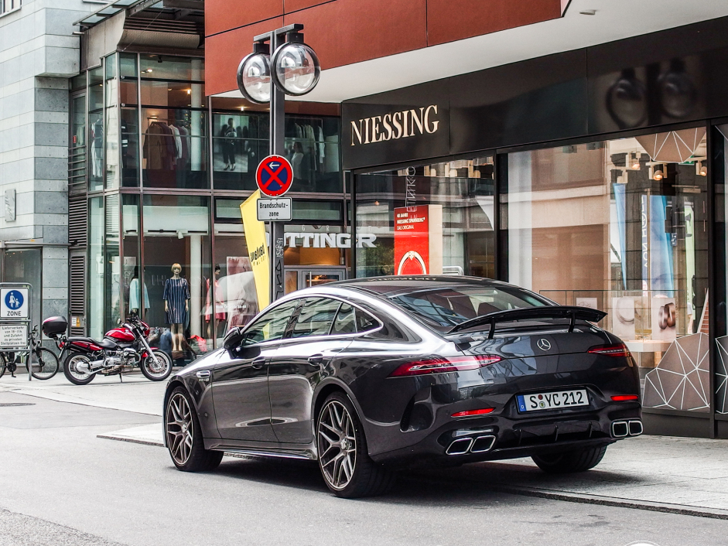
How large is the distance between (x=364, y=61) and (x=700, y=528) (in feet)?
26.3

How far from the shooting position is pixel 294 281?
2711 cm

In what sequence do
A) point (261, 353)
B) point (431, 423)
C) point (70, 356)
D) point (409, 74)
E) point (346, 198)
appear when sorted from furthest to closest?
point (346, 198)
point (70, 356)
point (409, 74)
point (261, 353)
point (431, 423)

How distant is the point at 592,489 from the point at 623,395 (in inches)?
26.5

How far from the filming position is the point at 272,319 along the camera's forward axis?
30.0 ft

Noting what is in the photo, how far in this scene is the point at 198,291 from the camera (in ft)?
85.9

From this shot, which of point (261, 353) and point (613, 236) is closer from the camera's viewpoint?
point (261, 353)

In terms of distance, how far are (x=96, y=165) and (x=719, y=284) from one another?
18680 millimetres

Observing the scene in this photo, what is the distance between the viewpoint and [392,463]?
24.7 feet

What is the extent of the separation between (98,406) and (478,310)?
1097 centimetres

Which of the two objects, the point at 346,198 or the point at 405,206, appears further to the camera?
the point at 346,198

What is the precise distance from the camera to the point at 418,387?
287 inches

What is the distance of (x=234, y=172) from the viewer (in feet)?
87.7

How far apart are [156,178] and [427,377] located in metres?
19.5

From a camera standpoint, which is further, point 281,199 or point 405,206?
point 405,206

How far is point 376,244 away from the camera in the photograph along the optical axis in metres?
15.8

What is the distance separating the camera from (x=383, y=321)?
25.9 feet

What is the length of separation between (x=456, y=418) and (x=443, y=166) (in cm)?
742

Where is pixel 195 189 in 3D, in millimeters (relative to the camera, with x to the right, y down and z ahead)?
(-3833, -1907, 26255)

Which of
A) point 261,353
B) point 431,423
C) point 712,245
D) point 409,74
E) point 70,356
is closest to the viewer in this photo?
point 431,423

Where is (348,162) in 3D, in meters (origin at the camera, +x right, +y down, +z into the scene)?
(-0.21, -1.53, 15.94)

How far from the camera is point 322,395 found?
8.11m

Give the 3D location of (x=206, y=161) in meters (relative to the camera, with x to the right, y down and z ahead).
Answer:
(-3.59, -2.55, 26.40)
